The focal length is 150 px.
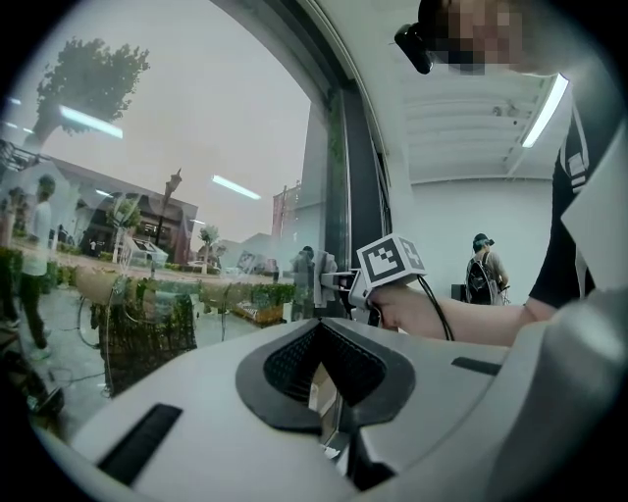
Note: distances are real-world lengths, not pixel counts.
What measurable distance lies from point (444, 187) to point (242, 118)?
289.0 cm

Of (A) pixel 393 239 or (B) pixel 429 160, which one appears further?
(B) pixel 429 160

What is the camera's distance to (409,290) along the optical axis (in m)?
0.196

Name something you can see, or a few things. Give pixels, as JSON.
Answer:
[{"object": "person", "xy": [484, 271]}, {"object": "glass", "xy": [166, 166]}]

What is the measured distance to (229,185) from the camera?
36.7 cm

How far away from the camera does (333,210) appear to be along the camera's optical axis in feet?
2.053

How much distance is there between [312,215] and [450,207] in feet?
8.424

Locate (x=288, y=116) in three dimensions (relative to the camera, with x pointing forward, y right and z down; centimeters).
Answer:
(55.5, -12.4, -62.1)

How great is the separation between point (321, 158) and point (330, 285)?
0.675 m

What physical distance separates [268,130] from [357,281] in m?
0.619

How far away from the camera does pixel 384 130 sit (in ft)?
3.887

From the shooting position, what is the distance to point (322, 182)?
666 mm

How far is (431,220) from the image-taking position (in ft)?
6.531

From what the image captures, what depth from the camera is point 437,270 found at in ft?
6.113

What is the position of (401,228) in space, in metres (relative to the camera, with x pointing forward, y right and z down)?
(1.310, 0.836, -0.184)

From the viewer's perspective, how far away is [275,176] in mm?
495

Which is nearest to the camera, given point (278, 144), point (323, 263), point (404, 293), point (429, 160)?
point (404, 293)

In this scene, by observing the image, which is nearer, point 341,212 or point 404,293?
point 404,293
